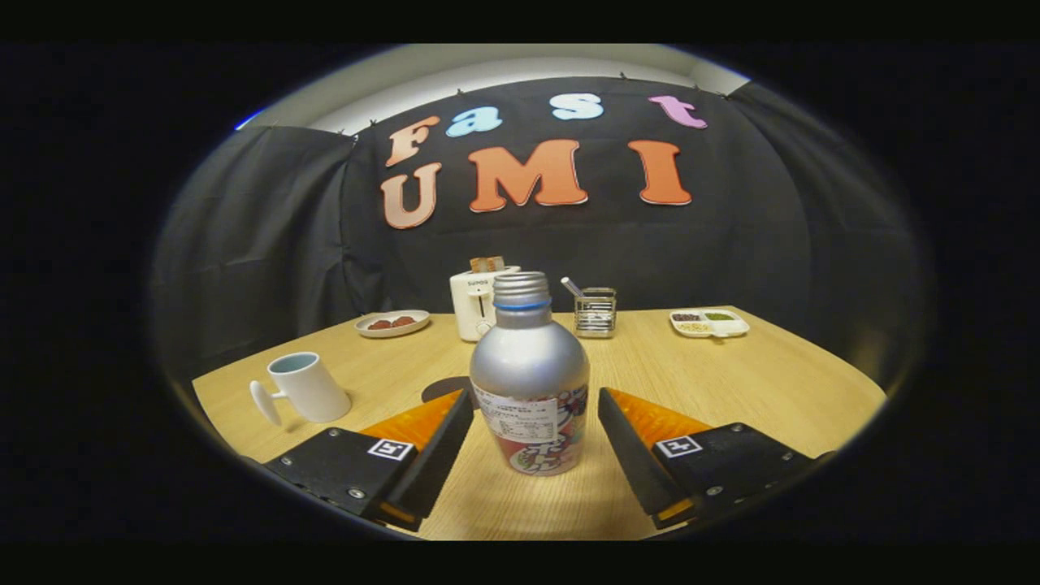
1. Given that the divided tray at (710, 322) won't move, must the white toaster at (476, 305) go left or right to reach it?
Right
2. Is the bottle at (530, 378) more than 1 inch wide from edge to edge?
Yes
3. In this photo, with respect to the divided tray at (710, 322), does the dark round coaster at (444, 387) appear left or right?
Left
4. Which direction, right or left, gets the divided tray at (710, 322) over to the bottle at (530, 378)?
Left
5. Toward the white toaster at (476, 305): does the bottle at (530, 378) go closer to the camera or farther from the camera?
Farther
